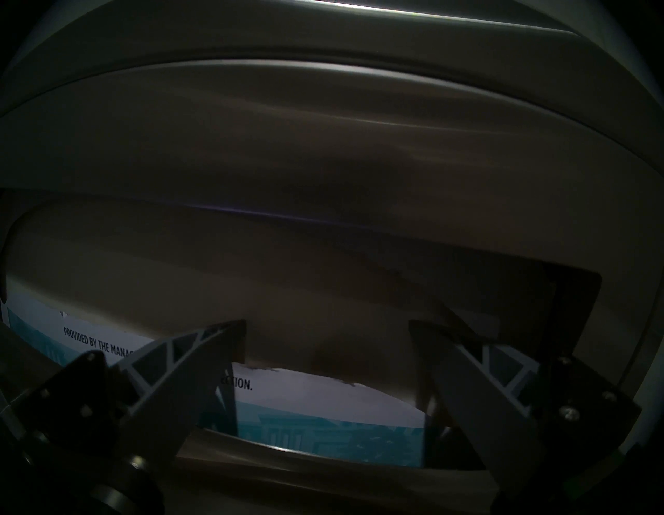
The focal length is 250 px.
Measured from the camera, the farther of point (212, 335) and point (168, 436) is point (212, 335).
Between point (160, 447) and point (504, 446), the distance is 4 inches.
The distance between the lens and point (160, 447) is 2 inches.
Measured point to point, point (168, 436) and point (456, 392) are 4 inches apart.
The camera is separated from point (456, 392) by 3 inches.
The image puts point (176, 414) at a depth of 3 inches.
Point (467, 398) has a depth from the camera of 3 inches.
